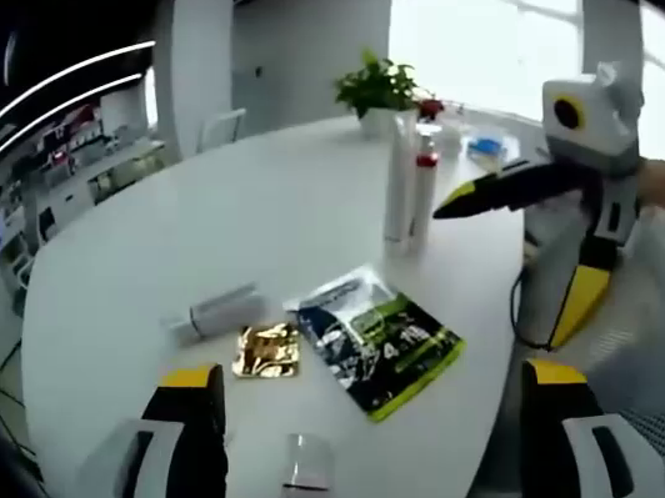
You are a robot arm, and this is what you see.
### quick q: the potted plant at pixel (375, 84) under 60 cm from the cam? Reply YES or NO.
NO

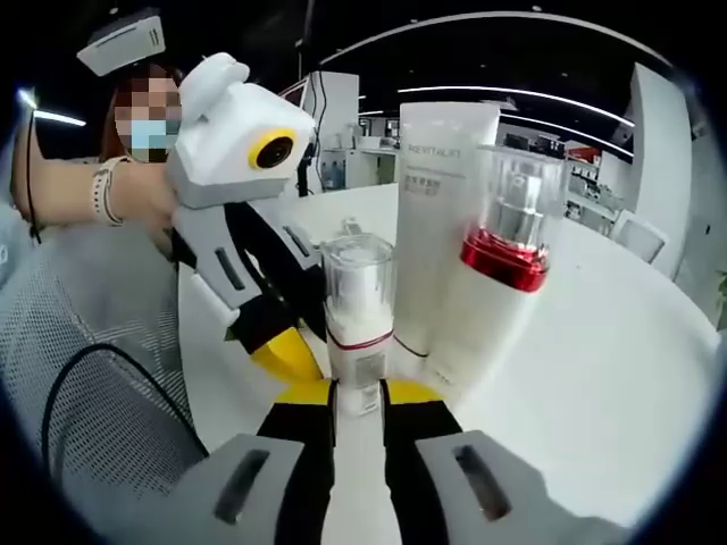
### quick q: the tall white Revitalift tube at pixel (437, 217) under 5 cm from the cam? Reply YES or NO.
NO

